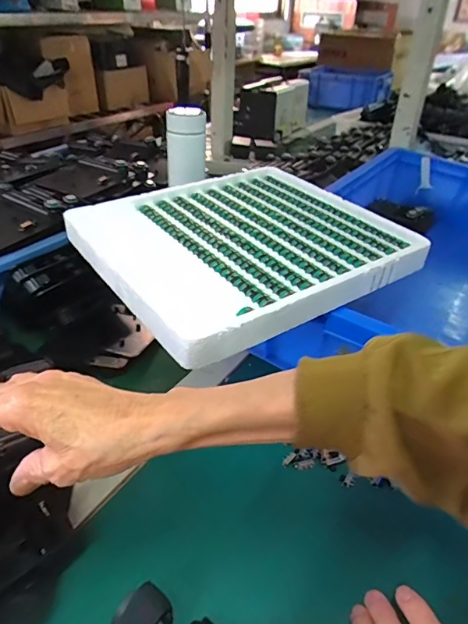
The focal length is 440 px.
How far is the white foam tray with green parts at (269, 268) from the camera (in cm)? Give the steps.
Endpoints: (125, 305), (427, 239)
True size ≈ 35.2 cm
Size in the image = √((427 − 125)² + (305 − 239)²) = 309 px
Depth = focal length × true size / size in the image = 440 × 35.2 / 309 = 50.1 cm
